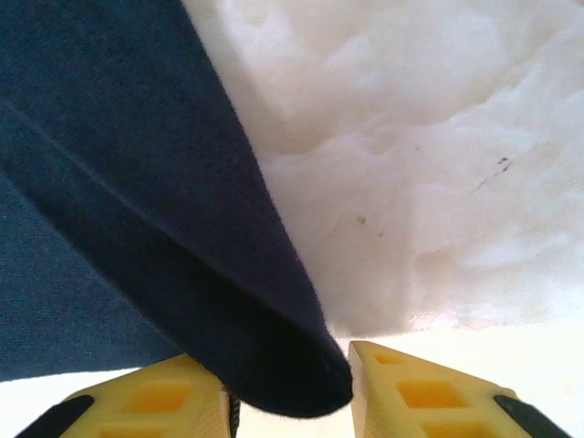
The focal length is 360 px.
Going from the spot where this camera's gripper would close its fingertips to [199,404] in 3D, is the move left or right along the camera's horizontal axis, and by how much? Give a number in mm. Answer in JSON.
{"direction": "left", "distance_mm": 17}

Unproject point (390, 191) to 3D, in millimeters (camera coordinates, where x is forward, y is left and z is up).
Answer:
(91, -25, 8)

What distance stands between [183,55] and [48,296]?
0.214 ft

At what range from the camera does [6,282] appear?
0.279ft

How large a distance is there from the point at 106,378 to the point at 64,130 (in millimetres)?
64

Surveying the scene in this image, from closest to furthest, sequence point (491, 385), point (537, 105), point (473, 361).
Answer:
point (491, 385) < point (537, 105) < point (473, 361)

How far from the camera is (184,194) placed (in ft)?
0.26

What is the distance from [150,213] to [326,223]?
0.138 ft

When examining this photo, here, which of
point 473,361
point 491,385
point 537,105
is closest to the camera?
point 491,385

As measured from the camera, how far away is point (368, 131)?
3.39 inches

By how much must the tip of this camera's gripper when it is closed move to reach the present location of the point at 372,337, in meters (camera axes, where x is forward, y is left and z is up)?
(0.010, -0.023, 0.002)

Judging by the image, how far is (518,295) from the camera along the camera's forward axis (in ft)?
0.34

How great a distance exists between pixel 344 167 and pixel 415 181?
0.02m

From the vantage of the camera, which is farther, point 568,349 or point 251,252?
point 568,349

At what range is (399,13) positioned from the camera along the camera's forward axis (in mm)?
79

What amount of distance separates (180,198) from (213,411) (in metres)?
0.04

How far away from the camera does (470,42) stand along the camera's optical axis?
82mm

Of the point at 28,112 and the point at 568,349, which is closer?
the point at 28,112

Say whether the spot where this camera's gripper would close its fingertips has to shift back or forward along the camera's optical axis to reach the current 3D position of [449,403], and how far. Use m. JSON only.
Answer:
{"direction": "back", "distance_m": 0.026}

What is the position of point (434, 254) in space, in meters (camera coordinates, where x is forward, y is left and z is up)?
(0.097, -0.039, -0.008)

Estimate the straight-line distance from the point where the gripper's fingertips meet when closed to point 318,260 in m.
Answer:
0.03

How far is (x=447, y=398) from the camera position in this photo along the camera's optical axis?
2.67 inches

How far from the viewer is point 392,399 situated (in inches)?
2.48

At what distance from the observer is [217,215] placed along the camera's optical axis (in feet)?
0.27

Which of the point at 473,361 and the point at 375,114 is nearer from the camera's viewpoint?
the point at 375,114

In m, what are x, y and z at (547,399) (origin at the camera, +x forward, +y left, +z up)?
(0.116, -0.083, -0.058)

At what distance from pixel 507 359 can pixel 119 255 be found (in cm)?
11.5
